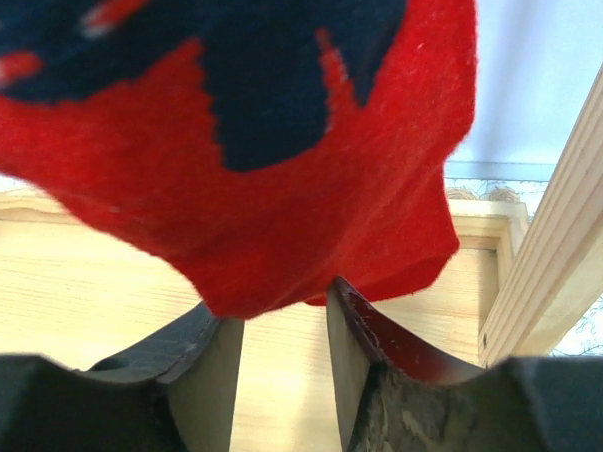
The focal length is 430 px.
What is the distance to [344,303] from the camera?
114 mm

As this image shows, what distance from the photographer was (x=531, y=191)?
405mm

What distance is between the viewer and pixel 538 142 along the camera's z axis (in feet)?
1.375

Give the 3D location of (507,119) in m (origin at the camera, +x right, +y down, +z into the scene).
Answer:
(0.190, -0.098, 0.405)

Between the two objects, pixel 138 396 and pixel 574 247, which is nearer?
pixel 138 396

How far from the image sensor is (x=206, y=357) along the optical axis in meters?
0.078

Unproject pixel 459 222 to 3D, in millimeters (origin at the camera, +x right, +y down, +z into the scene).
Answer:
(127, -3, 352)

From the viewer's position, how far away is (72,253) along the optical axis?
1.409 feet

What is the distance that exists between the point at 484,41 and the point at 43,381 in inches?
15.42

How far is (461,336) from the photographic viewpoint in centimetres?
32.8

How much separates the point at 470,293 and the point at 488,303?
1.5 centimetres

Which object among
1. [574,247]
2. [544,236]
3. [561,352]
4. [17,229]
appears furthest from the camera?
[17,229]

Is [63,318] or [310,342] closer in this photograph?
[310,342]

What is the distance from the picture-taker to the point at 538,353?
0.221 meters

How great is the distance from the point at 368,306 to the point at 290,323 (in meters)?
0.249

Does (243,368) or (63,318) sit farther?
(63,318)

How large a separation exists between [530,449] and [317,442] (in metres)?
0.300

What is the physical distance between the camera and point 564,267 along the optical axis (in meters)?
0.166

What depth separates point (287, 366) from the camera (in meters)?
0.333

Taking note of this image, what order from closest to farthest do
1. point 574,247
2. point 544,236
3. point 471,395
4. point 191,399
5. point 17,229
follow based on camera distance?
point 471,395
point 191,399
point 574,247
point 544,236
point 17,229

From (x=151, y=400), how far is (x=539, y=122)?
0.441 m

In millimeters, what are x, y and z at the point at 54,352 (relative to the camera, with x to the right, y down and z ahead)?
(-217, 111, 368)

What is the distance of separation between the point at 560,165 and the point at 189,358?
0.166 m
